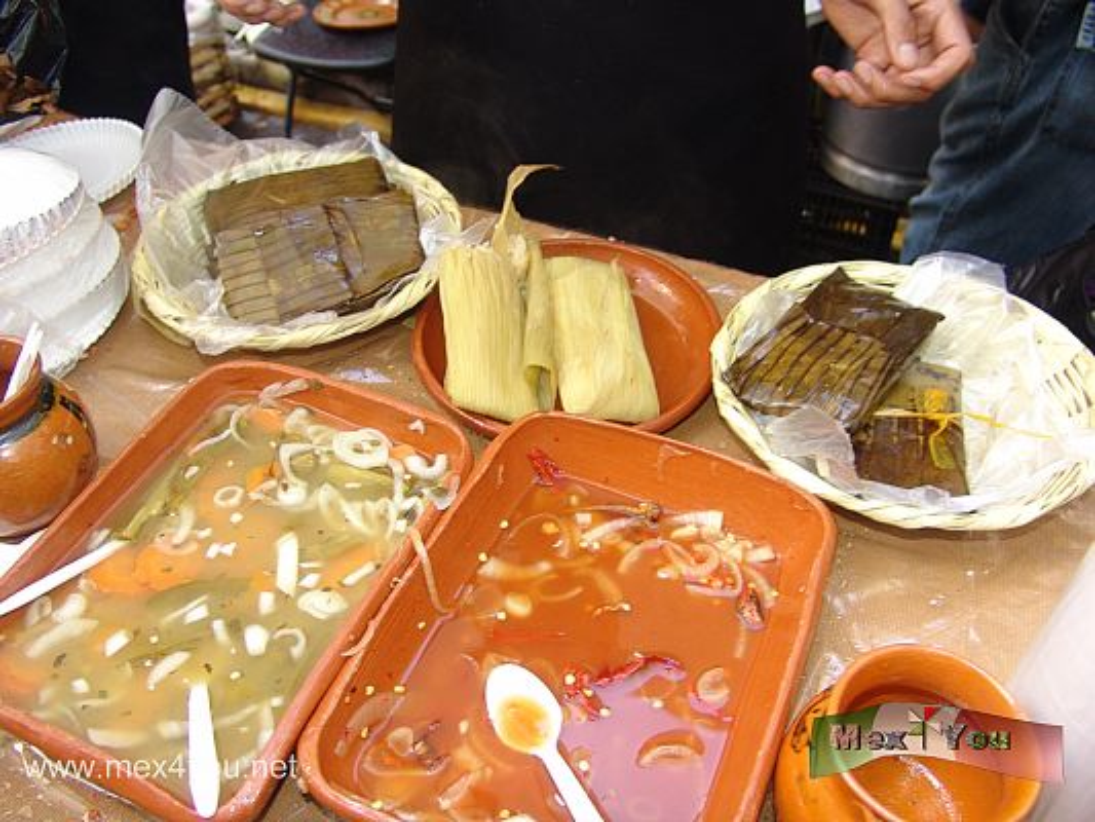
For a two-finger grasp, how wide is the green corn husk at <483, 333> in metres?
Roughly 0.06m
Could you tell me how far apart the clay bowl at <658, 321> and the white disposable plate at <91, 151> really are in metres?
Roughly 0.55m
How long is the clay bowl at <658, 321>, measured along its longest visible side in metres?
Roughly 0.25m
